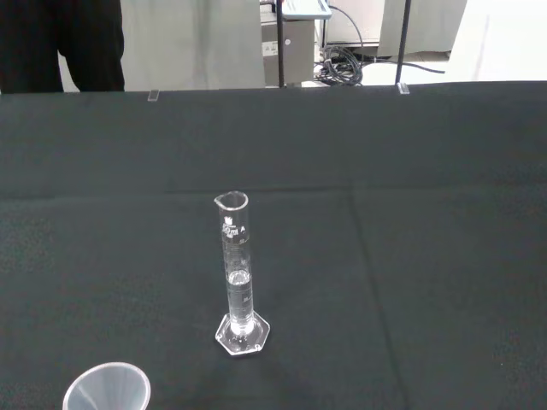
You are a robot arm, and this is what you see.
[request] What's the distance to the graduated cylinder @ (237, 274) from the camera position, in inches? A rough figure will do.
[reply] Maybe 20 in.
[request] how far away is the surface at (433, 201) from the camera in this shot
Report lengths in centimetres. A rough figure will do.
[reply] That's 78 cm.
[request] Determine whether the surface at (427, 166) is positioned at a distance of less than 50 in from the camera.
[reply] Yes
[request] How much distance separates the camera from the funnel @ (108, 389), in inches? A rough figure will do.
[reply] Approximately 16 in.
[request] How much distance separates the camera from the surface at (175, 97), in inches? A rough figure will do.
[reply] Roughly 40 in.
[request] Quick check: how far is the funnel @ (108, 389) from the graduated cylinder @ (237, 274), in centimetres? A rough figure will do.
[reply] roughly 16 cm
